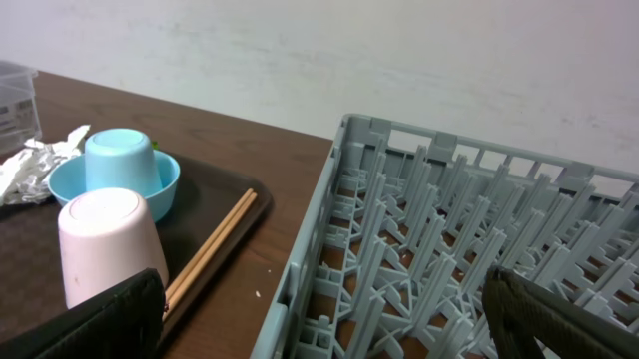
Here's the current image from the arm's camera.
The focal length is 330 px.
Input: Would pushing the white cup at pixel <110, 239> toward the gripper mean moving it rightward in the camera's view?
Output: yes
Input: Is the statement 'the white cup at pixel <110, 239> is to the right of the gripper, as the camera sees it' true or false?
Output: false
